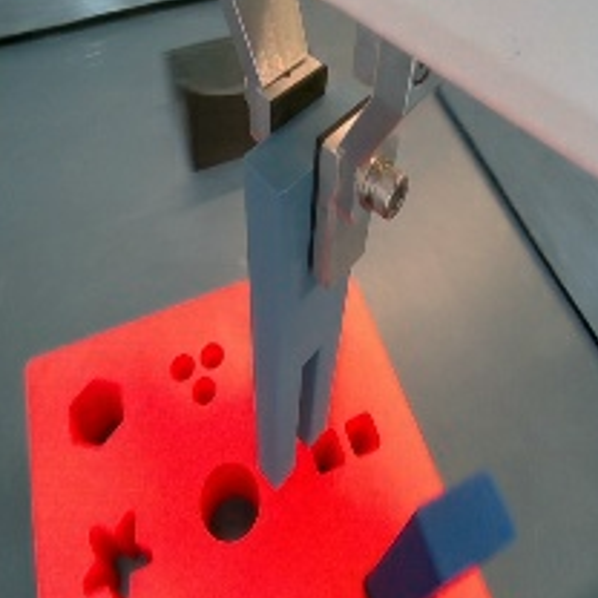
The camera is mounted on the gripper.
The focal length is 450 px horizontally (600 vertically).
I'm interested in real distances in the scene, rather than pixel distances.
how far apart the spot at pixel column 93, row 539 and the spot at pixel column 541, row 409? Roughly 32.4 cm
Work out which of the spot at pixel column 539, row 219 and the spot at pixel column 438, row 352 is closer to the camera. The spot at pixel column 438, row 352
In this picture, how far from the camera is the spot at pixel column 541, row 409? Roughly 35.1 cm
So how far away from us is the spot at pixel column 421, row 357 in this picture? Roughly 36.6 cm
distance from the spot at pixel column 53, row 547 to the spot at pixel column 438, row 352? Roughly 29.1 cm
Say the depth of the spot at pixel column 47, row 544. Roughly 23.8 cm
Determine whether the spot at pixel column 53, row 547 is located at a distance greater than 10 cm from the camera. Yes
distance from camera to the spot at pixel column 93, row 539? Roughly 24.3 cm
